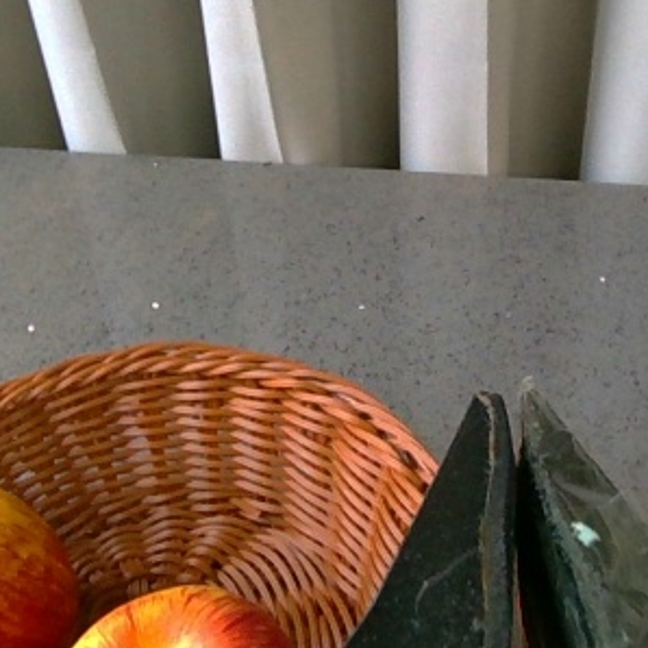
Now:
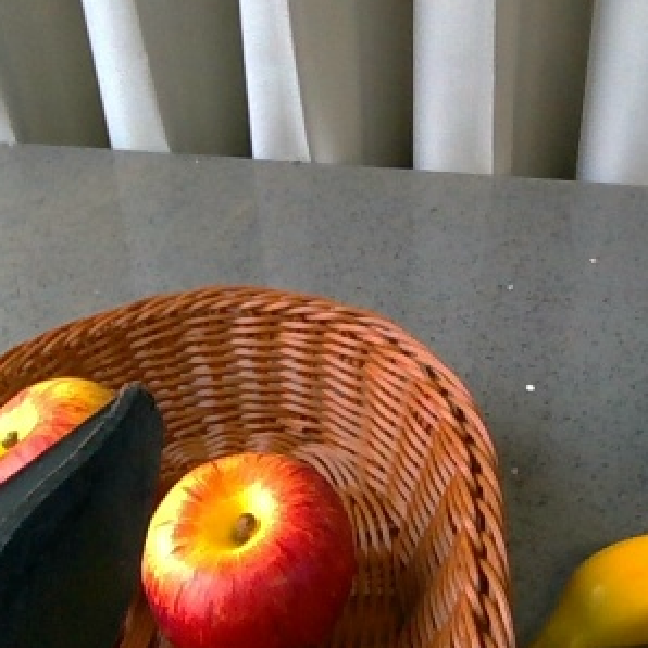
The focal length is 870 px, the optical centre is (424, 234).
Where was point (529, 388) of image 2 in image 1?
hidden
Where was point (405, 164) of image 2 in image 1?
[390, 163]
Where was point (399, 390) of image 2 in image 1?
[372, 477]
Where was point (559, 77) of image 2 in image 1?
[561, 65]
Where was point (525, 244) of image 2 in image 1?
[524, 261]
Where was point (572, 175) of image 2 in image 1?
[577, 174]
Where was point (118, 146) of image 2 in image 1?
[70, 145]
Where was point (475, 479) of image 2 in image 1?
hidden
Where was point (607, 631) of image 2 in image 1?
out of view
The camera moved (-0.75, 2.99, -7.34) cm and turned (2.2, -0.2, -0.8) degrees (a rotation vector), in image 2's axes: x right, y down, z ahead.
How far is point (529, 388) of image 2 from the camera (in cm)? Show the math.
Match in image 1: hidden, so can't triangulate
Depth by eye ~ 46.6 cm
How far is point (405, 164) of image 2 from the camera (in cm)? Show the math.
Match in image 1: (390, 163)
Lens distortion: small
Without the rotation = (390, 163) rotated by (-2.2, 0.2, 0.8) degrees = (394, 196)
Parallax in y = 196 - 164 = 32 px
Pixels from centre = 196 - 234 = -38 px
Depth = (focal length * move down - pixels from centre * move ahead) / parallax = (870 * 2.99 - (-38) * (-7.34)) / 32 = (2601.3 - 278.92) / 32 = 2322.38 / 32 = 72.6 cm
